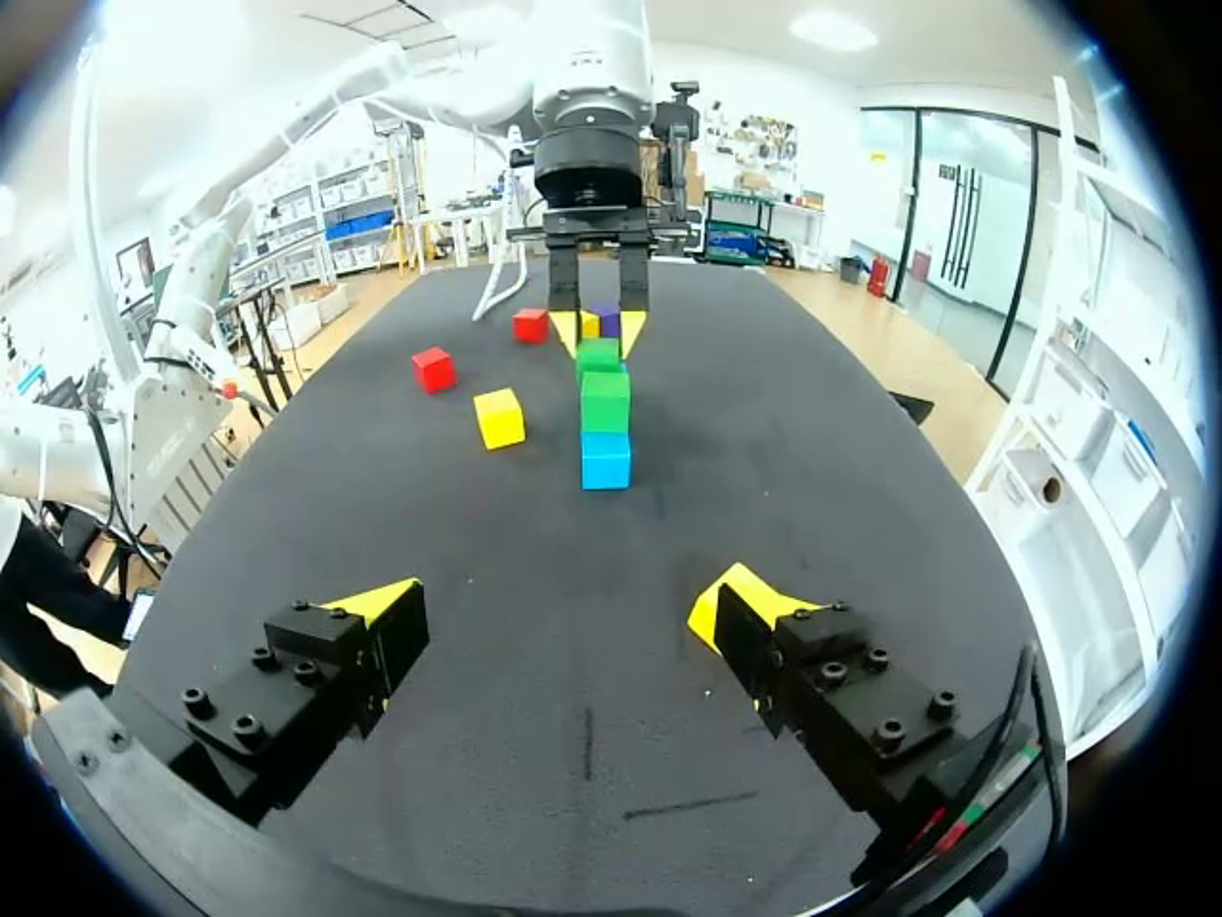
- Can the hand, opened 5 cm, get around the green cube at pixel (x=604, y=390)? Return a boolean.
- True
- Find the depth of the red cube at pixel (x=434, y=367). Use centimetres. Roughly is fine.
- 35 cm
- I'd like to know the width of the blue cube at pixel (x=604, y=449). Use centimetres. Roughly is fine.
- 3 cm
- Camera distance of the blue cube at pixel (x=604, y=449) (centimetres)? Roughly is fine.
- 25 cm
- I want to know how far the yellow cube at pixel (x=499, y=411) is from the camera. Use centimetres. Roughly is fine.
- 28 cm
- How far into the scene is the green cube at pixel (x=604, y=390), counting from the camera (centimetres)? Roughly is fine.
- 25 cm
